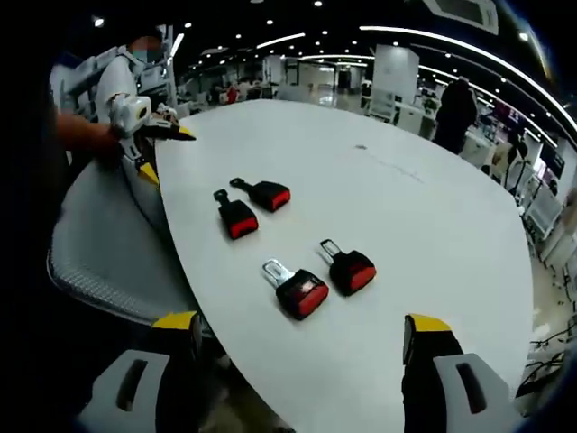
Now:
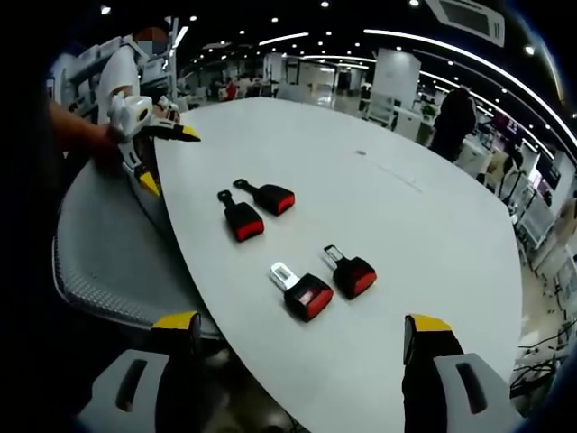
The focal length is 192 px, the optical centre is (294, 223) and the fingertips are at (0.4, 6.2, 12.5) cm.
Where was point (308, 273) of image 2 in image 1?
[301, 269]
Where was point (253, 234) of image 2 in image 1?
[247, 231]
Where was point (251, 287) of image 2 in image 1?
[245, 284]
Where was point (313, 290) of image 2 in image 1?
[306, 286]
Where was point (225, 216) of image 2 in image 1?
[220, 214]
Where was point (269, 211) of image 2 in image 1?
[264, 208]
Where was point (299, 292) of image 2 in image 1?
[292, 289]
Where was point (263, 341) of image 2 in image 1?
[255, 339]
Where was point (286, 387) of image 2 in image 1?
[278, 386]
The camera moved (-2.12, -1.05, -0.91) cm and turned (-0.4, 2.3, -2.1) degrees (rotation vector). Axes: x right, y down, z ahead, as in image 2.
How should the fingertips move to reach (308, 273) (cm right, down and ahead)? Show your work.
Match in image 1: (301, 269)
Lens distortion: too large to triangulate
Estimated depth ≈ 25.1 cm
Right of the camera ≈ 2.0 cm
Down from the camera ≈ 6.7 cm
From the fingertips = (right, down, depth) − fingertips = (2.0, 6.7, 25.1) − (0.4, 6.2, 12.5) = (1.6, 0.5, 12.6) cm
Between the fingers? no
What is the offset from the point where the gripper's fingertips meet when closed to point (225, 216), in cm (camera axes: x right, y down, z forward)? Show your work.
Match in image 1: (220, 214)
Lens distortion: too large to triangulate
Estimated depth ≈ 31.7 cm
Right of the camera ≈ -11.8 cm
Down from the camera ≈ -1.3 cm
From the fingertips = (right, down, depth) − fingertips = (-11.8, -1.3, 31.7) − (0.4, 6.2, 12.5) = (-12.2, -7.5, 19.2) cm
Between the fingers? no
